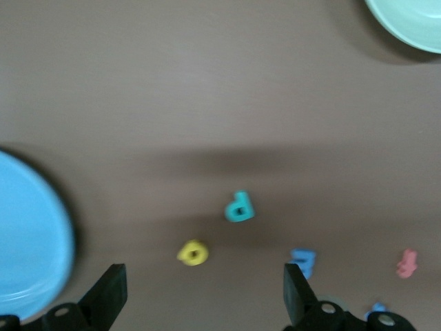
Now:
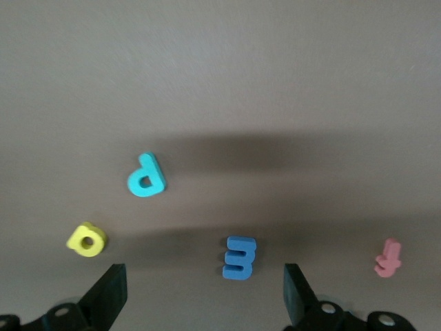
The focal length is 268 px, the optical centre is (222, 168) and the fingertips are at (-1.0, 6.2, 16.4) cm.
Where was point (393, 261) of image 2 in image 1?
[411, 265]
